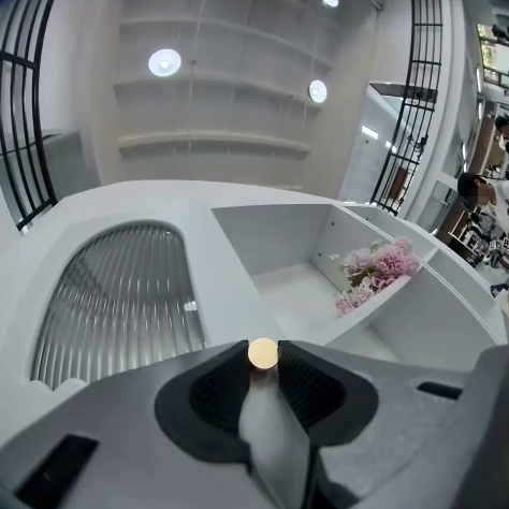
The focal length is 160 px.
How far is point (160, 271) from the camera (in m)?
0.166
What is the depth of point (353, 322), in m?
0.155
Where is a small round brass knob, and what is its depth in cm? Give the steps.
Position in the image: (263, 353)
Edge pixels: (263, 337), (263, 371)
Span in pixels = 371 - 337 = 34 px
Physical span ≈ 2.1 cm
Distance from the camera = focal length * physical span / span in pixels = 160 * 2.1 / 34 = 9.9 cm
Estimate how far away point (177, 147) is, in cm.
321.4
